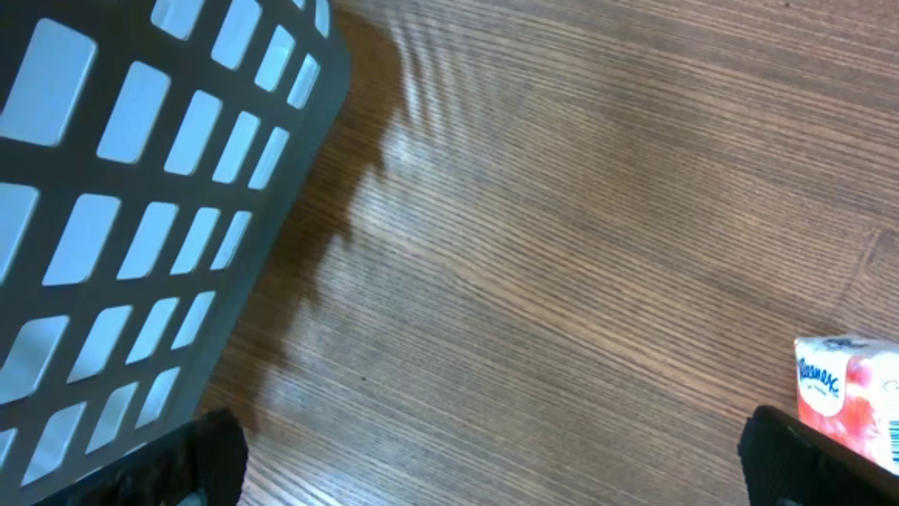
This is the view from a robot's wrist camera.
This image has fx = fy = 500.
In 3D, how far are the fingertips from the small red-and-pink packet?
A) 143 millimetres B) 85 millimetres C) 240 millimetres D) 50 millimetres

A

